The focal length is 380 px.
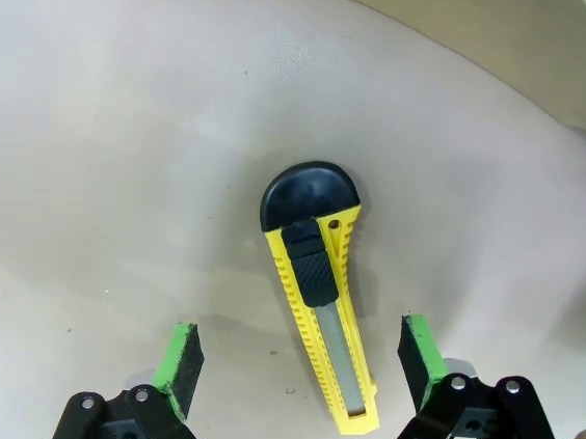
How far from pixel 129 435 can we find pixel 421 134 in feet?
0.469

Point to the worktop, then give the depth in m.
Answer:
(106, 119), 0.131 m

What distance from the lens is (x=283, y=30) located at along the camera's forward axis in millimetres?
125

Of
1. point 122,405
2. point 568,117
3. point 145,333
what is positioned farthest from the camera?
point 145,333

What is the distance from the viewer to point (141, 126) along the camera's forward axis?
13.3 centimetres

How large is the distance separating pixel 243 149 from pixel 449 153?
0.267ft

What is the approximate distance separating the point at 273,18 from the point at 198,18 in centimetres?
2.7

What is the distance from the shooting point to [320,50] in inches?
5.01

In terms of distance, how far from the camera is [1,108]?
126 mm

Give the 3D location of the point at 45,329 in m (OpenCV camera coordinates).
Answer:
(-0.129, 0.058, 0.161)

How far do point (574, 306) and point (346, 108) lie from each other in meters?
0.174

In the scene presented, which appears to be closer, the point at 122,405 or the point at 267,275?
the point at 122,405

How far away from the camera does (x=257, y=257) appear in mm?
152

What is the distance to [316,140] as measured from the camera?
13.8 centimetres

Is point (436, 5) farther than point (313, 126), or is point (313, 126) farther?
point (313, 126)

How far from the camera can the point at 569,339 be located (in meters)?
0.179

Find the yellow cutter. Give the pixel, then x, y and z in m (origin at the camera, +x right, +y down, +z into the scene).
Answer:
[316,276], at (0.009, 0.022, 0.141)

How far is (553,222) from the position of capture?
0.153 meters

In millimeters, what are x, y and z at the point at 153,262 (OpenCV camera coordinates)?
(-59, 18, 151)
